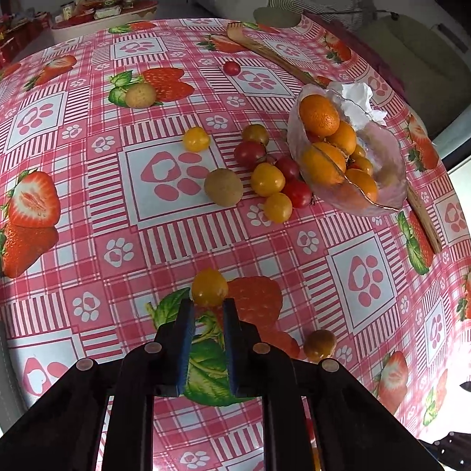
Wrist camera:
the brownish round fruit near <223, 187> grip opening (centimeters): 2.6
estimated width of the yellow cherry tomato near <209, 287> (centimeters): 2.1
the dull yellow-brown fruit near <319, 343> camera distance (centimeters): 11.7
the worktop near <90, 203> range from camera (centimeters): 13.8
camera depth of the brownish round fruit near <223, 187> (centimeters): 13.5
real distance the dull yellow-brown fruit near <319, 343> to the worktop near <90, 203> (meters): 0.176
